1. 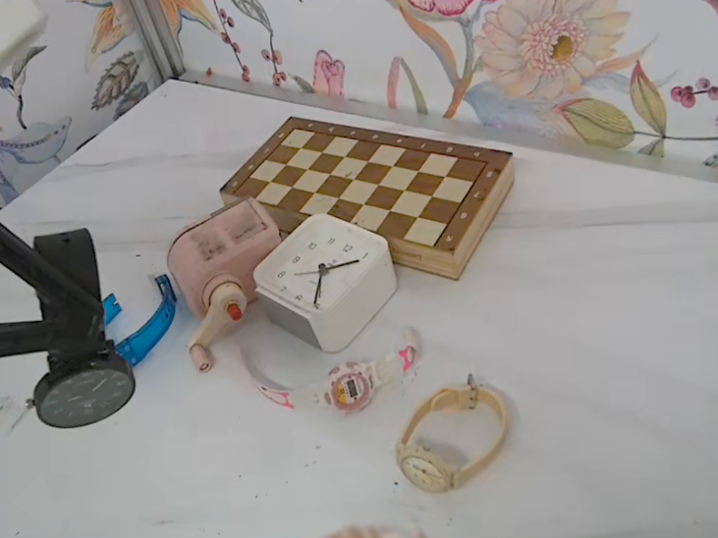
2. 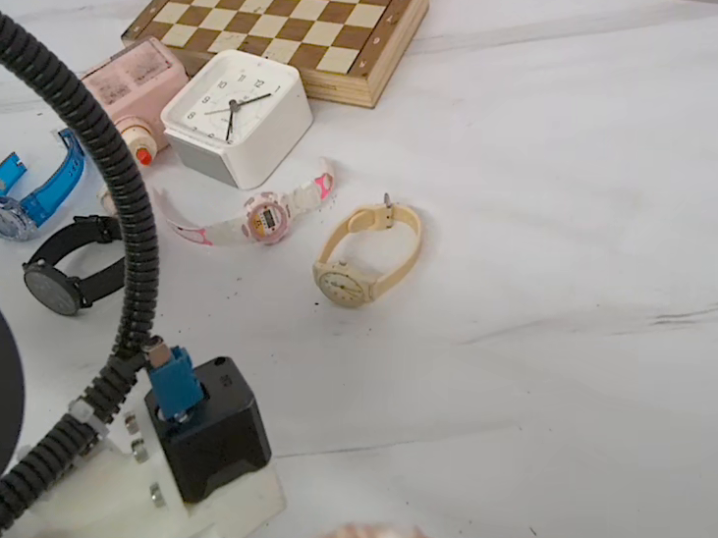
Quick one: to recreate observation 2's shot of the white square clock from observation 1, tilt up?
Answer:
no
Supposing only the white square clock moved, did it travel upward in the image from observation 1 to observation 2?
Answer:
yes
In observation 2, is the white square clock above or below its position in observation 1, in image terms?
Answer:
above
